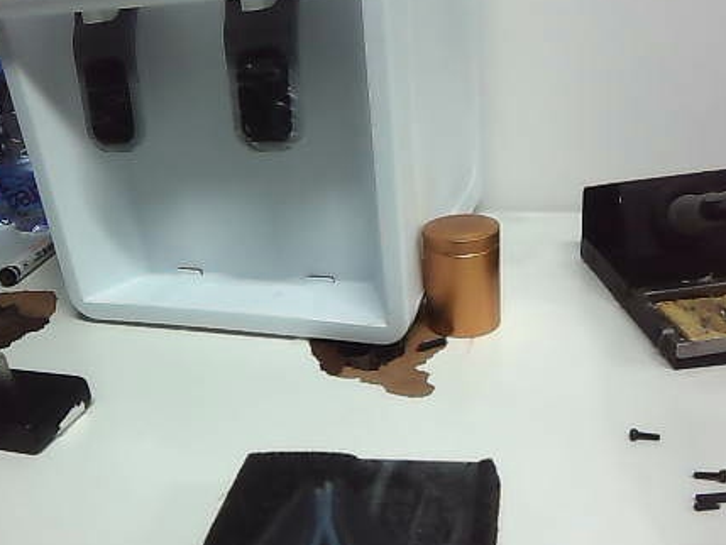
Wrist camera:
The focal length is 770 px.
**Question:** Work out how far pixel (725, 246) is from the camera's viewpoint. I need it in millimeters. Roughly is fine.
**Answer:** 496 mm

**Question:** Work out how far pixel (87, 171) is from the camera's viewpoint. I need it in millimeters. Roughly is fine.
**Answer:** 509 mm

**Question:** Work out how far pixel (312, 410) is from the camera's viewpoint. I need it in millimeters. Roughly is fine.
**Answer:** 417 mm

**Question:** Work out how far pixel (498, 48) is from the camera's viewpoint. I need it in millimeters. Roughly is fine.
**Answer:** 642 mm

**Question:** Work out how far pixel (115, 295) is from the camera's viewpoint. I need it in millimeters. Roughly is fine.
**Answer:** 533 mm

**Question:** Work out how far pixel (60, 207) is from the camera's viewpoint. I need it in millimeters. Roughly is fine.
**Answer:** 503 mm

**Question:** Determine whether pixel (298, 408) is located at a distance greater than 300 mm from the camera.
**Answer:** yes

